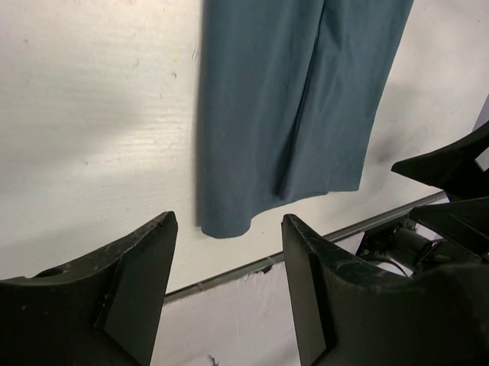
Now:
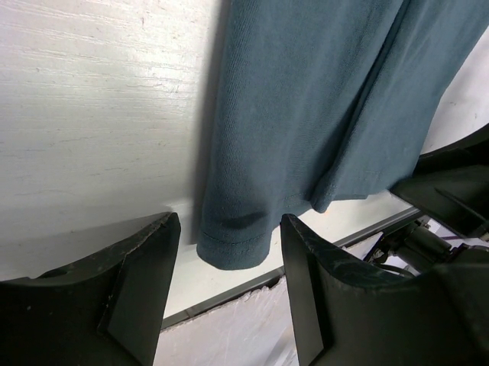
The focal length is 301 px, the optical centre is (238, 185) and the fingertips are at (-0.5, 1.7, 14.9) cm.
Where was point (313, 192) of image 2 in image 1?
[279, 188]
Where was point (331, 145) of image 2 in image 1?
[285, 155]
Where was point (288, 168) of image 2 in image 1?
[257, 171]
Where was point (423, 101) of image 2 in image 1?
[359, 120]
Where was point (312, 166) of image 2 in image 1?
[274, 170]
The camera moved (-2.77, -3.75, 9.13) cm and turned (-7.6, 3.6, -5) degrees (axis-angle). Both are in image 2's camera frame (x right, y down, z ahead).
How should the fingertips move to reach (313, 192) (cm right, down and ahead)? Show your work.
Match in image 1: (279, 188)
Lens distortion: small
With the camera's turn undone = (279, 188) rotated by (7.6, -3.6, 5) degrees = (261, 151)
Shift in x = 261 - 313 = -52 px
Pixels from centre = 261 - 238 = 23 px
Depth = (focal length * move right - pixels from centre * move ahead) / shift = (301 * (-2.77) - 23 * 9.13) / (-52) = (-833.77 - 209.99) / (-52) = -1043.76 / (-52) = 20.1 cm
Right of the camera = (x - centre x) * depth / focal length = (313 - 238) * 20.1 / 301 = 5.0 cm
Down from the camera = (y - centre y) * depth / focal length = (192 - 185) * 20.1 / 301 = 0.5 cm
From the fingertips = (right, down, depth) - fingertips = (5.0, 0.5, 20.1) - (-0.5, 1.7, 14.9) = (5.5, -1.2, 5.2) cm
Between the fingers? no
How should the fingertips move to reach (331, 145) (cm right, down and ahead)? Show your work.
Match in image 1: (285, 155)
Lens distortion: small
With the camera's turn undone = (285, 155) rotated by (7.6, -3.6, 5) degrees = (271, 118)
Shift in x = 271 - 331 = -60 px
Pixels from centre = 271 - 238 = 33 px
Depth = (focal length * move right - pixels from centre * move ahead) / shift = (301 * (-2.77) - 33 * 9.13) / (-60) = (-833.77 - 301.29) / (-60) = -1135.06 / (-60) = 18.9 cm
Right of the camera = (x - centre x) * depth / focal length = (331 - 238) * 18.9 / 301 = 5.8 cm
Down from the camera = (y - centre y) * depth / focal length = (145 - 185) * 18.9 / 301 = -2.5 cm
From the fingertips = (right, down, depth) - fingertips = (5.8, -2.5, 18.9) - (-0.5, 1.7, 14.9) = (6.3, -4.2, 4.0) cm
Between the fingers? no
